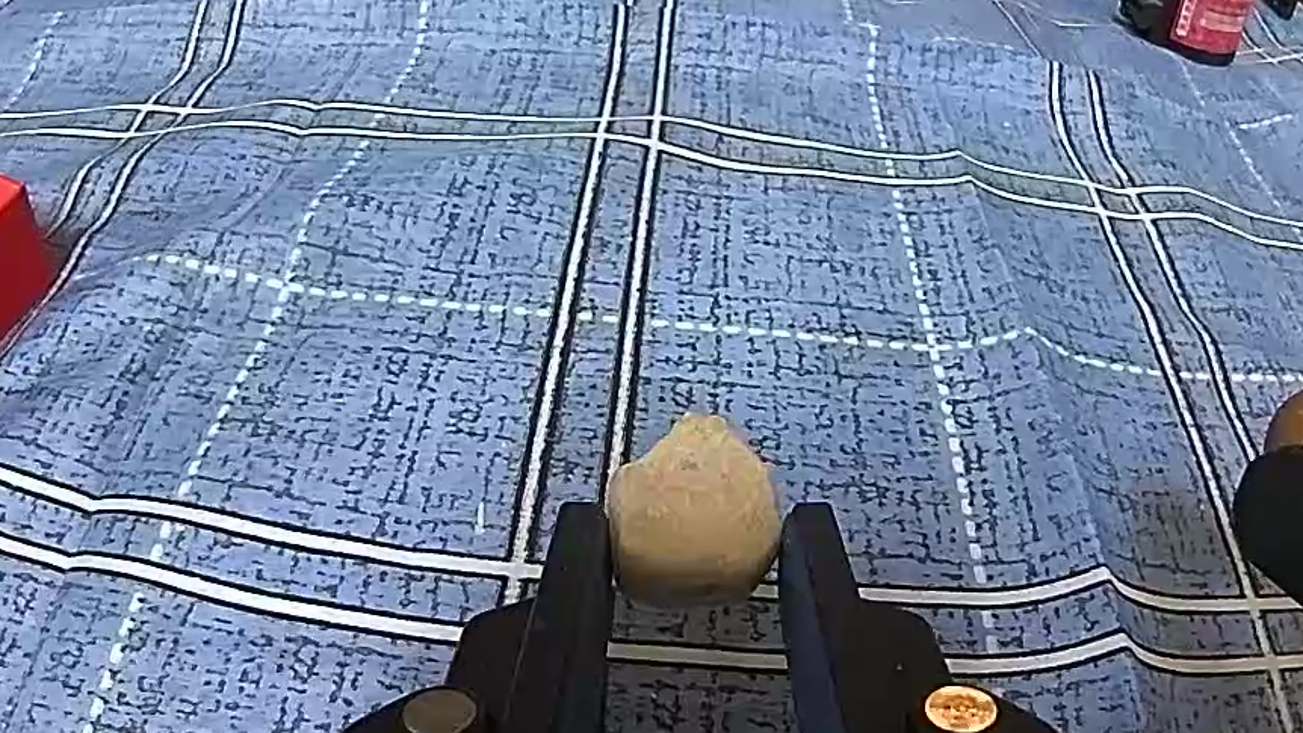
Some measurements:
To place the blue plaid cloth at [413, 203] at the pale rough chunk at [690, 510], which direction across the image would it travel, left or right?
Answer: right
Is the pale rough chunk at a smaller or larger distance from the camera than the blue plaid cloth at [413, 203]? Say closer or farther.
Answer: closer
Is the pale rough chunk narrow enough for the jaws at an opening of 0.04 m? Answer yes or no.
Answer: yes
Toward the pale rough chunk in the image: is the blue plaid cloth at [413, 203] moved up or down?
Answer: down
